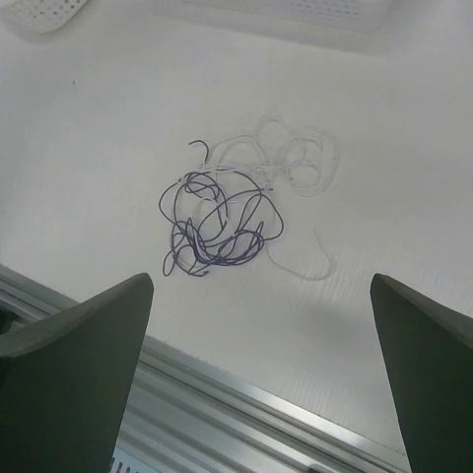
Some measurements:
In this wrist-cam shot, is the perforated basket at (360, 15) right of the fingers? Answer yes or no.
Yes.
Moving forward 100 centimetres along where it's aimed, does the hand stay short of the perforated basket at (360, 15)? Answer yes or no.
No.
